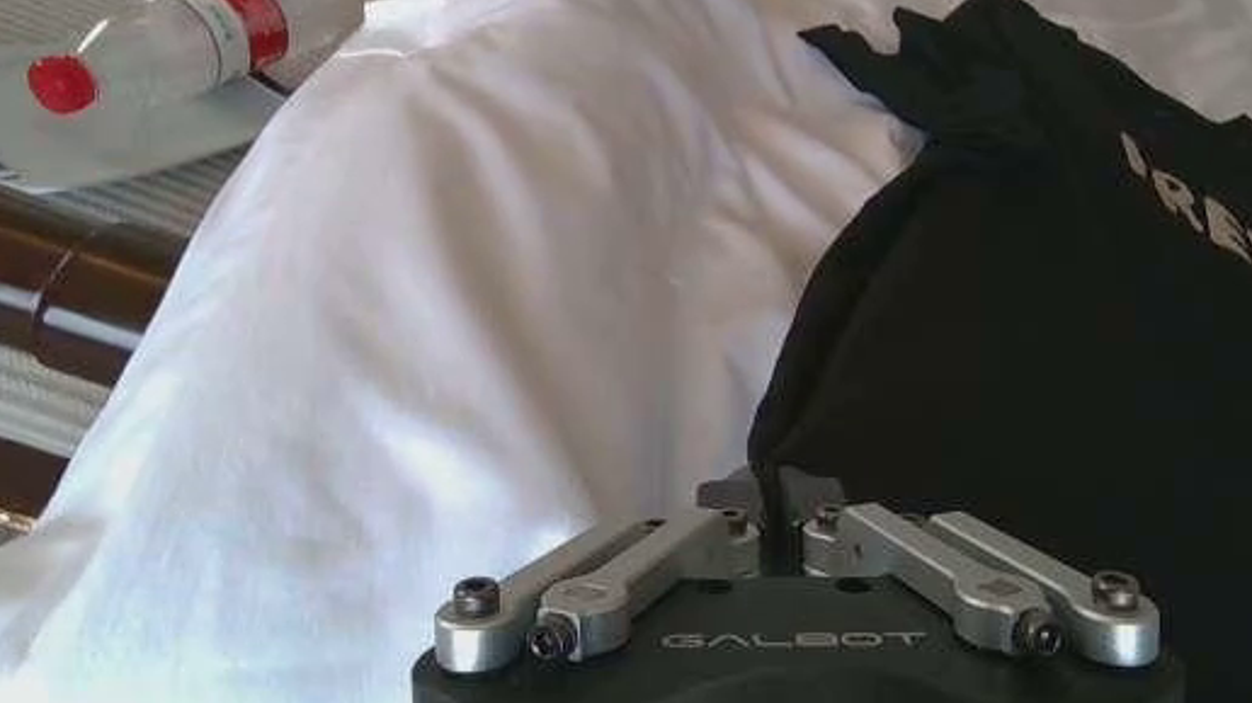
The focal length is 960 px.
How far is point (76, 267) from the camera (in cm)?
32.1
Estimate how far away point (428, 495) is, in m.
0.228
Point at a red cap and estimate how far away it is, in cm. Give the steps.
Location: (64, 88)
Edge pixels: (36, 96), (88, 70)
Apparent size = √((88 − 36)² + (96 − 70)²) = 58 px
Actual size ≈ 3.0 cm
Distance from the camera = focal length × actual size / apparent size = 960 × 3.0 / 58 = 49.7 cm
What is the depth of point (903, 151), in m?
0.526
